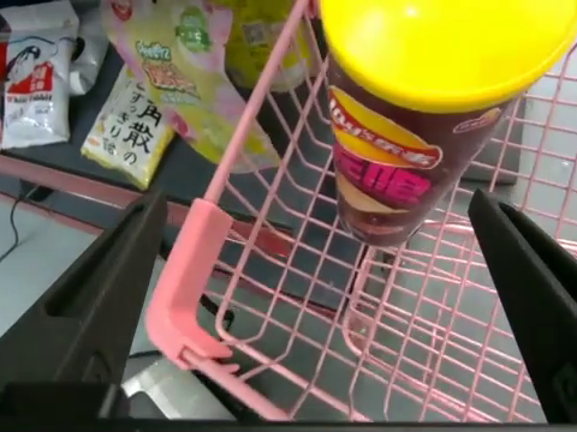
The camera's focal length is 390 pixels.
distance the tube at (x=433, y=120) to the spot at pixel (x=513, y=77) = 22 mm
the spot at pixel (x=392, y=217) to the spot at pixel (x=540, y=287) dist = 128 mm
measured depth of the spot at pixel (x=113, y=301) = 83 mm
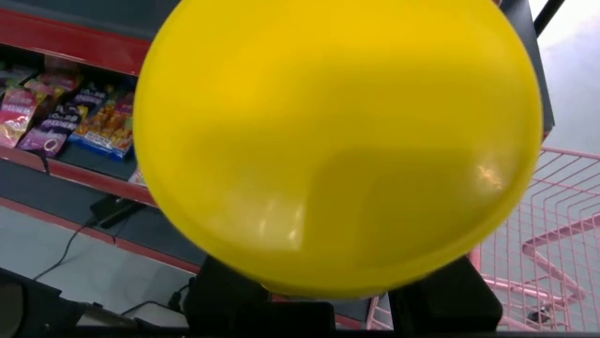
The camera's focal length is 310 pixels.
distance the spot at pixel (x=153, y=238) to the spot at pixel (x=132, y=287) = 188 mm
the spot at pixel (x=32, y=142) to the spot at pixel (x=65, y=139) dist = 83 mm
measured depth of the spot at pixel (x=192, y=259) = 1033 mm
